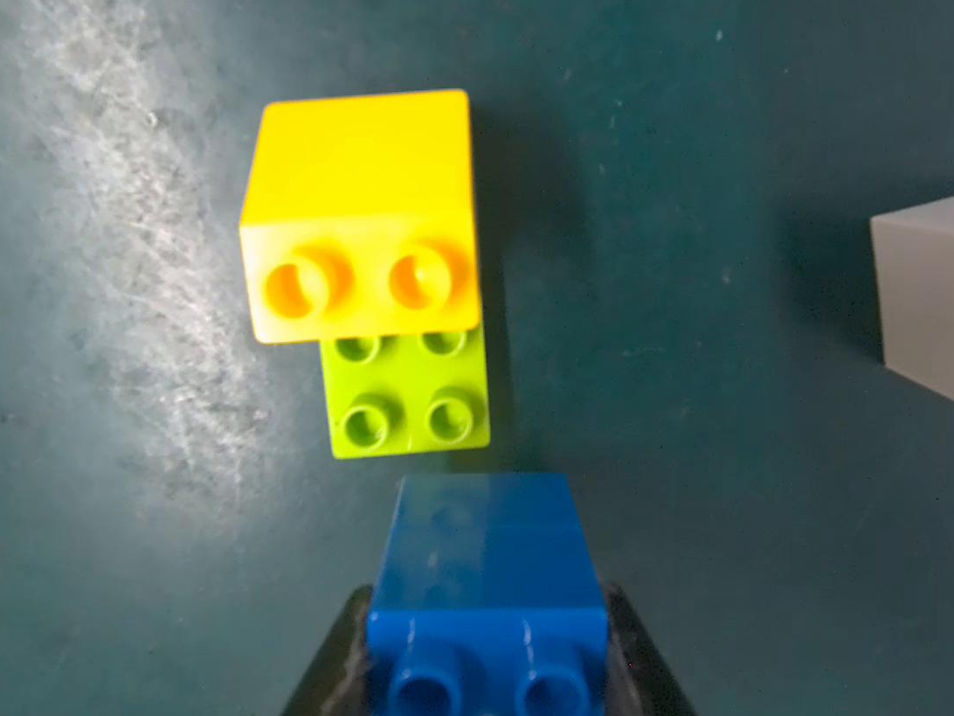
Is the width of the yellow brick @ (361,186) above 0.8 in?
Yep.
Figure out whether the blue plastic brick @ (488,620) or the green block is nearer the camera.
The blue plastic brick sits closer.
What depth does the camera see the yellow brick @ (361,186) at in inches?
That's 3.3 in.
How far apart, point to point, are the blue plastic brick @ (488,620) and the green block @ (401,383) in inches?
I'd say 1.7 in.
